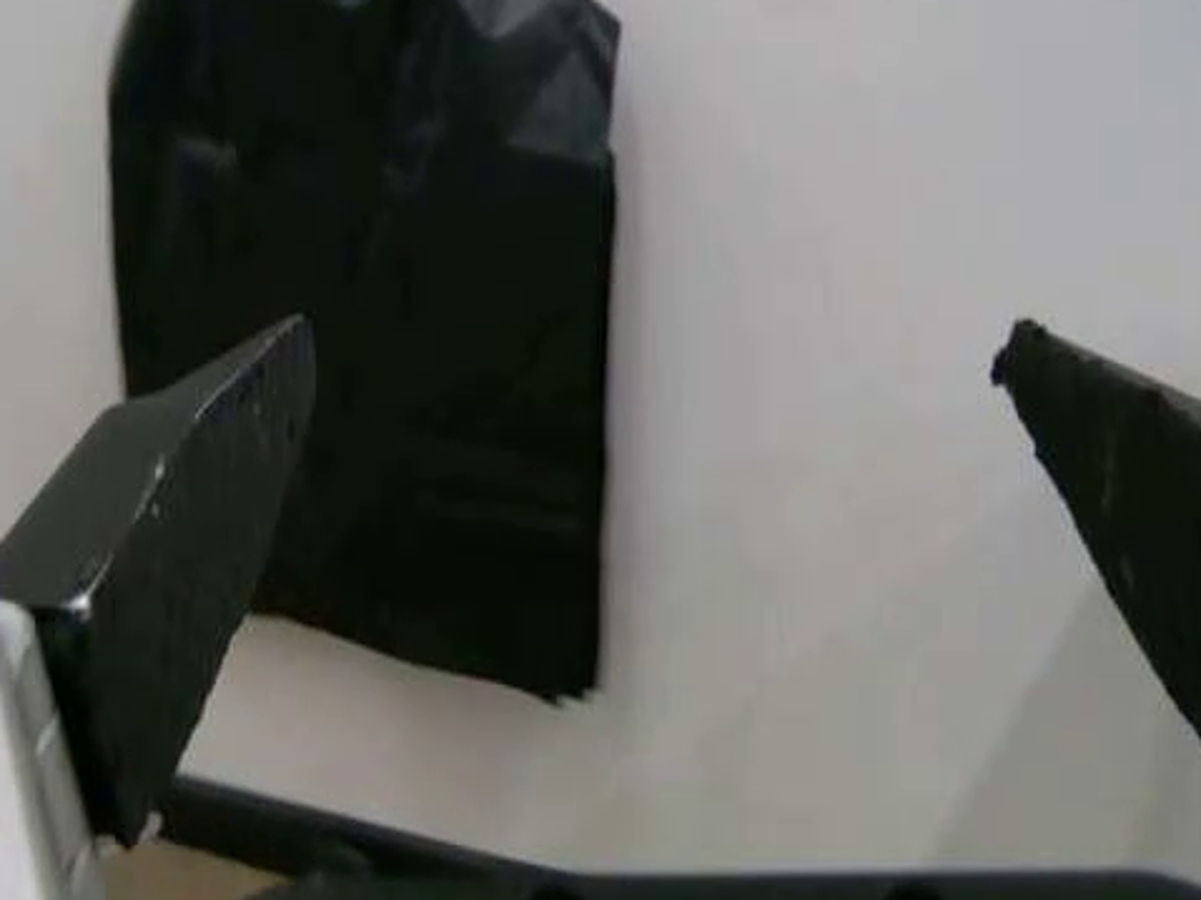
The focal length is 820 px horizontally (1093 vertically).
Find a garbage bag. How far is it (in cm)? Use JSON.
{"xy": [362, 83], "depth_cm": 44.9}
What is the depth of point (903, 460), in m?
0.488
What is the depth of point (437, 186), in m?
0.460
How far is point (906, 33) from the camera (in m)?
0.436
